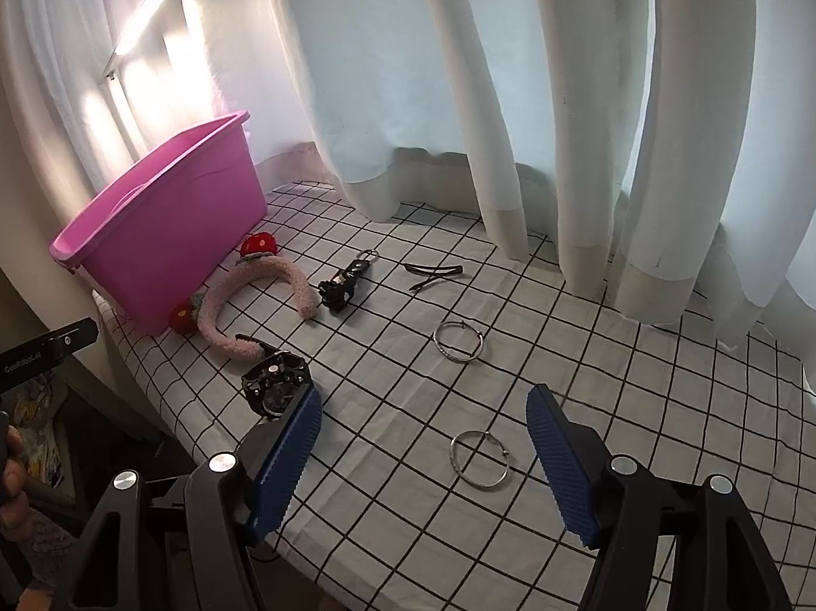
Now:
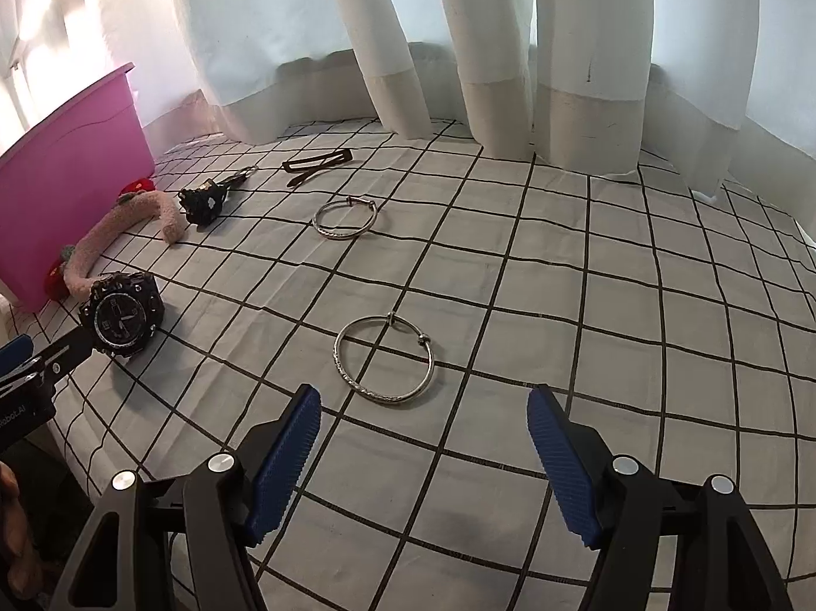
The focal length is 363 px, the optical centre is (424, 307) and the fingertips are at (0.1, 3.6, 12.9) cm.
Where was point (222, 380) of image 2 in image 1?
[371, 456]
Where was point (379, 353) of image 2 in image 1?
[477, 455]
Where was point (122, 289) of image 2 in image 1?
[289, 380]
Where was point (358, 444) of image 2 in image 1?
[458, 508]
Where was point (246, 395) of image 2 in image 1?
[389, 469]
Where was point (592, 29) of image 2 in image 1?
[669, 228]
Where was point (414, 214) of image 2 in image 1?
[509, 347]
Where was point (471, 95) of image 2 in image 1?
[564, 248]
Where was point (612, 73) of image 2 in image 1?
[676, 262]
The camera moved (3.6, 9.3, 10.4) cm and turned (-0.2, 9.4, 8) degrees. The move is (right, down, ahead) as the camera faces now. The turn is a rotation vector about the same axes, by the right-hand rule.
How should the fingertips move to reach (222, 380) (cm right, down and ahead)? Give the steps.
Same point in image 1: (371, 456)
Lens distortion: too large to triangulate
Depth by eye ~ 17.0 cm
Right of the camera ~ -10.9 cm
Down from the camera ~ 3.9 cm
Offset = (right, down, depth) - fingertips = (-10.9, 3.9, 17.0) - (0.1, 3.6, 12.9) = (-11.0, 0.3, 4.1) cm
Would the fingertips close on that exact spot? no
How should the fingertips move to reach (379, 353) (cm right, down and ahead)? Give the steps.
Same point in image 1: (477, 455)
Lens distortion: too large to triangulate
Depth by eye ~ 17.3 cm
Right of the camera = (x - centre x) * depth / focal length = (379 - 424) * 17.3 / 363 = -2.1 cm
Down from the camera = (y - centre y) * depth / focal length = (353 - 307) * 17.3 / 363 = 2.2 cm
Offset = (right, down, depth) - fingertips = (-2.1, 2.2, 17.3) - (0.1, 3.6, 12.9) = (-2.2, -1.4, 4.4) cm
Would the fingertips close on that exact spot? no
